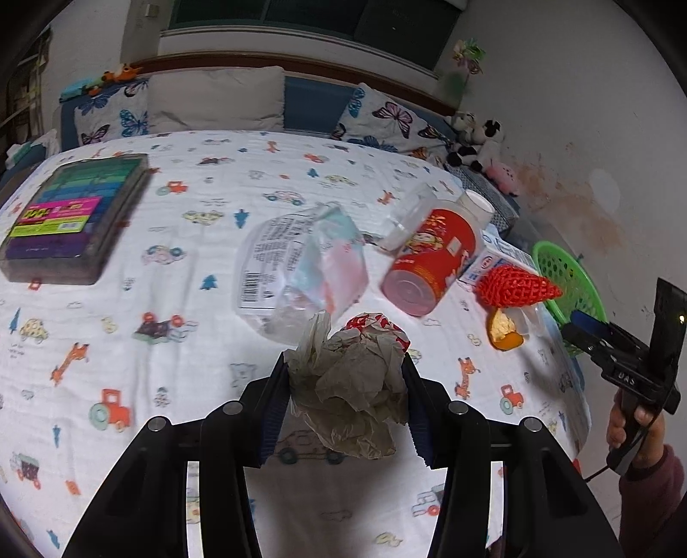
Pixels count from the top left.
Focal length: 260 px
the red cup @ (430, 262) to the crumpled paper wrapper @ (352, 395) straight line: 7 in
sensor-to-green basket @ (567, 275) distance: 19 in
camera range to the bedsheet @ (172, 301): 8 in
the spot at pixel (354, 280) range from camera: 9 in
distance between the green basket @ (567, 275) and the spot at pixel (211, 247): 28 in
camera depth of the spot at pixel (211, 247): 10 in
